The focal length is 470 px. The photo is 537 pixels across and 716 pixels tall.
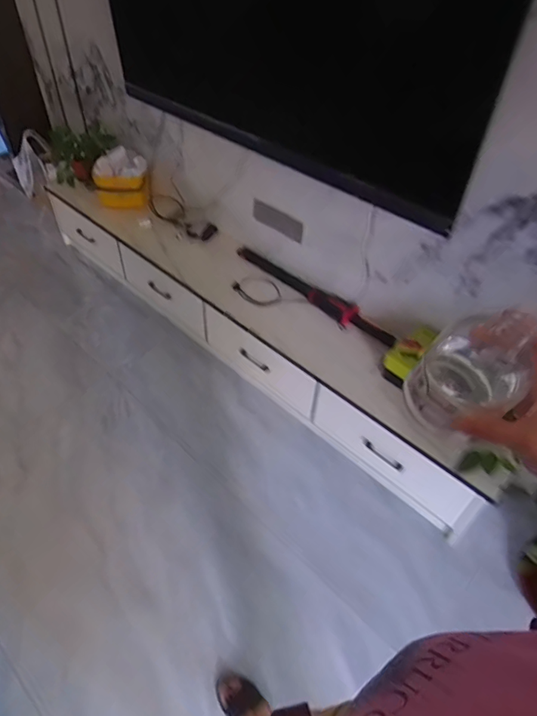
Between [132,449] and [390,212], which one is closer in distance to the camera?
[390,212]

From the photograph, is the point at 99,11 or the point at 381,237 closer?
the point at 381,237

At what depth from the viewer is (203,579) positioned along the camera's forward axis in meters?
1.383

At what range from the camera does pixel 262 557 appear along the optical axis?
1.419 metres

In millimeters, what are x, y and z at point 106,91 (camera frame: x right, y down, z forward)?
(-722, -1187, 2078)

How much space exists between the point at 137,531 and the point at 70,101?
211.5 centimetres

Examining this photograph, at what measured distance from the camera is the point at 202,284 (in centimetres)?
177.4

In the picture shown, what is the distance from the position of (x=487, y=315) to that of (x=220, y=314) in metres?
0.903

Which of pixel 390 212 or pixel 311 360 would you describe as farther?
pixel 311 360

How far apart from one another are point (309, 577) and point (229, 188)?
1.408 metres

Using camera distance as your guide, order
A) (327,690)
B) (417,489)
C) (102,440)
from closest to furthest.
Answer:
1. (327,690)
2. (417,489)
3. (102,440)

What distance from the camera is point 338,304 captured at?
1665 mm

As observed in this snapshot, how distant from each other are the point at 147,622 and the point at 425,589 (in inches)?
32.01

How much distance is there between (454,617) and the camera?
1.346 metres

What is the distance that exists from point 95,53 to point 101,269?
92.3cm

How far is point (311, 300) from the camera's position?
5.548 ft

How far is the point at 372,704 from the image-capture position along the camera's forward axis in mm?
281

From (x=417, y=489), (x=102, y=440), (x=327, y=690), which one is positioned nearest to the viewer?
(x=327, y=690)

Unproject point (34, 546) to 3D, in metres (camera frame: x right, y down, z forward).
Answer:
(-0.756, 0.611, 1.509)

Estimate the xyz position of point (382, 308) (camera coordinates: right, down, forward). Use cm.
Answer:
(39.5, -17.3, 162.2)

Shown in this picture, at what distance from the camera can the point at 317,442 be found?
5.509 ft

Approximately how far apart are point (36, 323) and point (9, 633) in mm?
1263

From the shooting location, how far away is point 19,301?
6.967 feet
